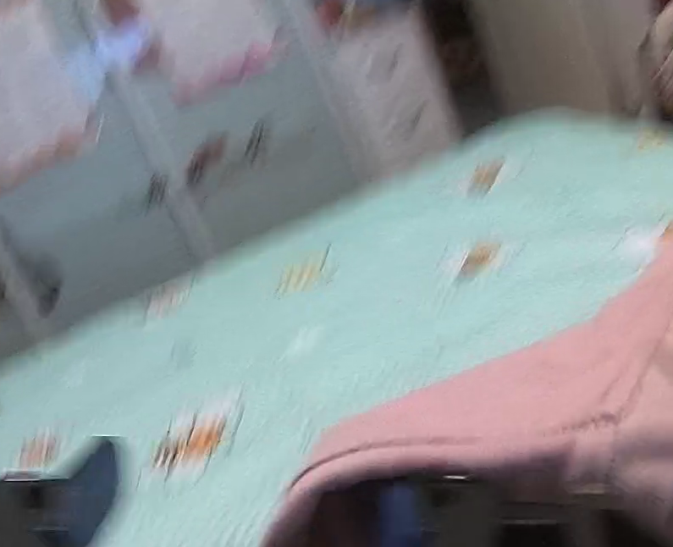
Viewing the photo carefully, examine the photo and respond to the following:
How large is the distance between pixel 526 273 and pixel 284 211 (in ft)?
4.96

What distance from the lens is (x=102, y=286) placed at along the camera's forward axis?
218.2 centimetres

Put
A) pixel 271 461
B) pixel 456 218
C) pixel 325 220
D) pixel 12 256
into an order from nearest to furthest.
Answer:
pixel 271 461 → pixel 456 218 → pixel 325 220 → pixel 12 256

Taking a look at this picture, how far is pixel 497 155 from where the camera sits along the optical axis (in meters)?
1.42

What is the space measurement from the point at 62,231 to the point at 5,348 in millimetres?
502

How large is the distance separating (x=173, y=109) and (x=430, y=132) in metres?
0.99

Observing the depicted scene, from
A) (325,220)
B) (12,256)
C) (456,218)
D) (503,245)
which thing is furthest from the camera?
(12,256)

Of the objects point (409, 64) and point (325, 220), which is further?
point (409, 64)

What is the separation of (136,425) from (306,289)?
398 millimetres

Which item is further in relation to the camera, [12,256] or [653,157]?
[12,256]

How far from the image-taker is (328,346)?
921 mm

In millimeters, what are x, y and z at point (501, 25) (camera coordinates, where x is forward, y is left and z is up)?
(2979, -878, 1254)

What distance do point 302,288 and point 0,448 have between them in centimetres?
61.9

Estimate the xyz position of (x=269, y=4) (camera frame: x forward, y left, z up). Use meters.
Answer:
(2.108, 0.213, 0.965)

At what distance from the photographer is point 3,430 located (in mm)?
1024

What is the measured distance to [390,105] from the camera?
234.6cm

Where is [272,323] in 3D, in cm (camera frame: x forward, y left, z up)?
(105.8, 10.8, -8.3)

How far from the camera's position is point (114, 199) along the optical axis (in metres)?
2.12

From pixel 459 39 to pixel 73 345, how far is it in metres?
4.43

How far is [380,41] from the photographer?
7.427ft

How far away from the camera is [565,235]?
0.96 meters

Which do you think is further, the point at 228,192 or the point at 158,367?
the point at 228,192

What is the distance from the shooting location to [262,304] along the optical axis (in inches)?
44.92
